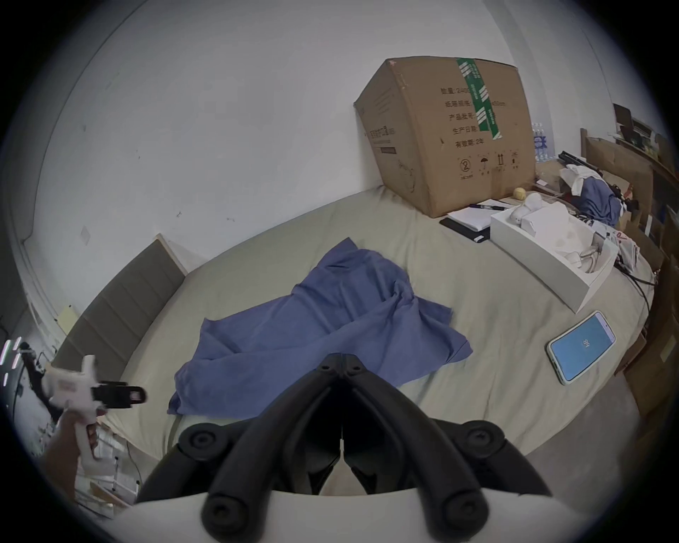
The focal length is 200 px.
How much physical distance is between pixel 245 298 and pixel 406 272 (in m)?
0.476

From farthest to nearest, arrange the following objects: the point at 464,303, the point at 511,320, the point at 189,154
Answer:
the point at 189,154, the point at 464,303, the point at 511,320

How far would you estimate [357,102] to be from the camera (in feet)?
2.508

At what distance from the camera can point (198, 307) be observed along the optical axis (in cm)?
68.0

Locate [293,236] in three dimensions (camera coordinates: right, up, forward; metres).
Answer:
(-0.205, 0.160, 0.876)

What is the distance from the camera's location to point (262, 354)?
0.363m

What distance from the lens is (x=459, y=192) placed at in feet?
1.732

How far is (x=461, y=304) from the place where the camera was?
0.306m

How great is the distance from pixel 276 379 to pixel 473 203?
731mm

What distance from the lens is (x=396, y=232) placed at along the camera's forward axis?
57.7 centimetres

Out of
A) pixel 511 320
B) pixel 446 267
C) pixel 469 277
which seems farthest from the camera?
pixel 446 267

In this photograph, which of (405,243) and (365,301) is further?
(405,243)

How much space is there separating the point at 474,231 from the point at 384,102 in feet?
1.625

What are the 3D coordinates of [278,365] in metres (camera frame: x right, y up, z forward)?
(-0.110, -0.169, 0.330)

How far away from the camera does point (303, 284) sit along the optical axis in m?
0.505

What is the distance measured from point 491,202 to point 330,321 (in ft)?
2.033

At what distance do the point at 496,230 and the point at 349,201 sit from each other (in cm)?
76.3

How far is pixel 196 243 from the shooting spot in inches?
45.75

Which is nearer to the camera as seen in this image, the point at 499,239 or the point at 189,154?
the point at 499,239

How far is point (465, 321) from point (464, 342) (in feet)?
0.140

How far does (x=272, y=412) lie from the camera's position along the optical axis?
57mm

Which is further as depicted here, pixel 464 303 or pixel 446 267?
pixel 446 267

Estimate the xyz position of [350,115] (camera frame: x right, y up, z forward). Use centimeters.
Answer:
(5.9, 83.4, 86.0)
